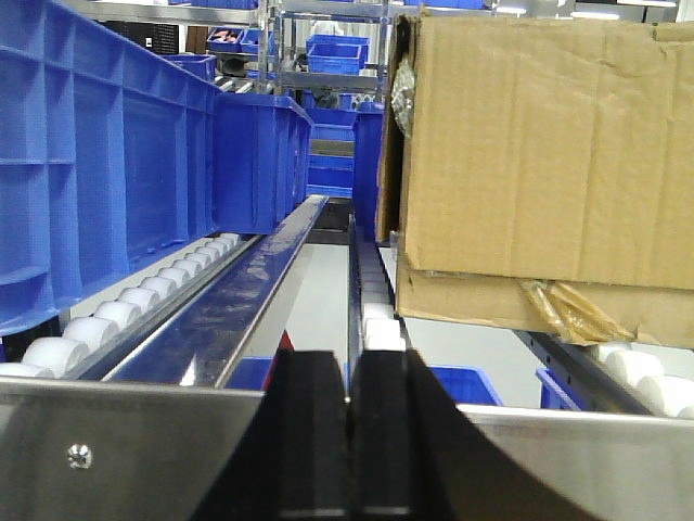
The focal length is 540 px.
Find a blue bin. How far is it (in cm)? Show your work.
Pixel: (258, 149)
Endpoints: (259, 232), (264, 94)
Span in pixels = sqrt((264 - 259)^2 + (232 - 94)^2) = 138 px
Real span: about 16.7 cm
Distance from the camera = focal length * real span / span in pixels = 540 * 16.7 / 138 = 65.3 cm
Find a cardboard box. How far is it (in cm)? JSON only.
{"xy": [545, 163], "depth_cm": 33.1}
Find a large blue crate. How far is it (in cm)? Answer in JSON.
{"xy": [106, 141], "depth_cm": 35.4}
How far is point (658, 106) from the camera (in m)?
0.318
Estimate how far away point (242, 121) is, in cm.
63.0
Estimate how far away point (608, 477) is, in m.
0.218
